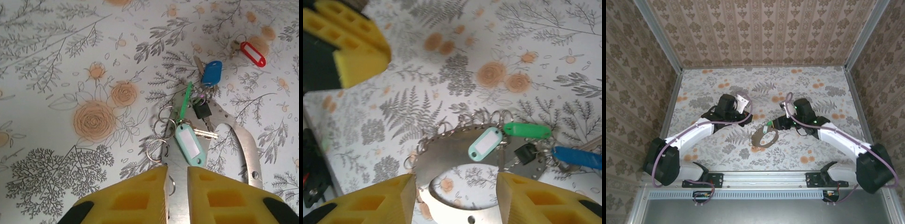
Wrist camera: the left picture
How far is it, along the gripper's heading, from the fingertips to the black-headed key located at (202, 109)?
Approx. 0.156 metres.

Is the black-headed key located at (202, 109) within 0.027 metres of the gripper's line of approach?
no

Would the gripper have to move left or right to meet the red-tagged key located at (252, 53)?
The answer is right.

